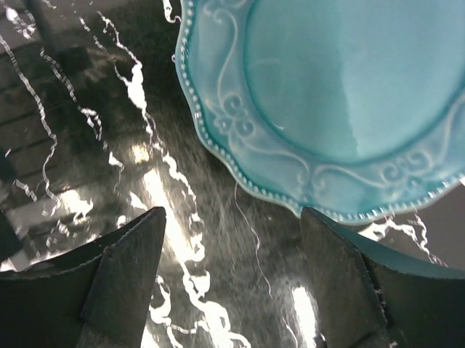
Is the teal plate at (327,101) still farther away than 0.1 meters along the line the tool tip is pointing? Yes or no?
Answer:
no
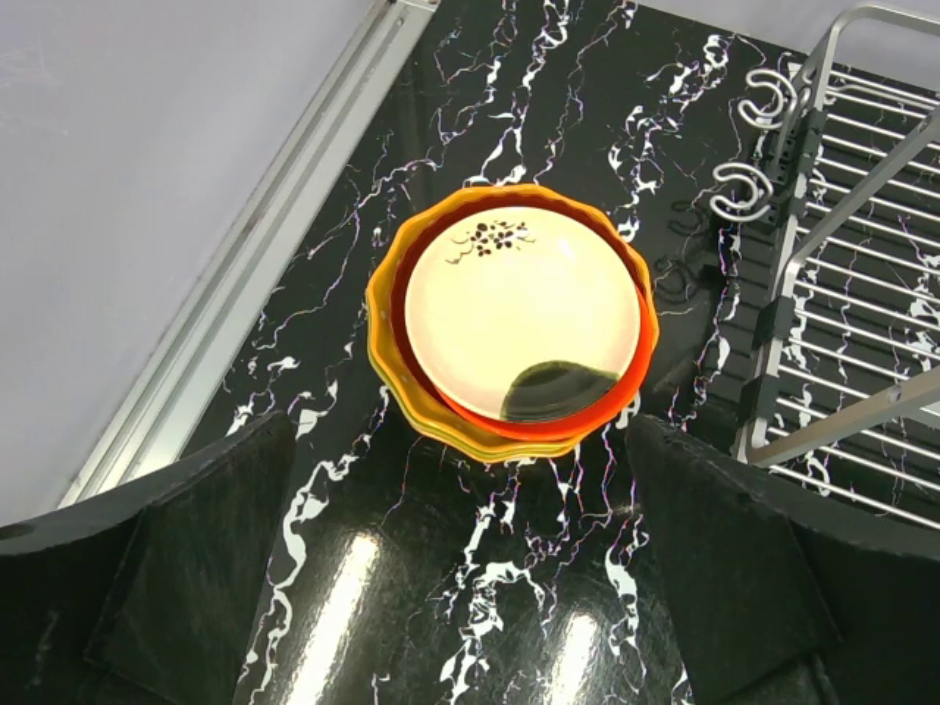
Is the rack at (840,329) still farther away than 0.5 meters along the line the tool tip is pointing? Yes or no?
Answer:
no
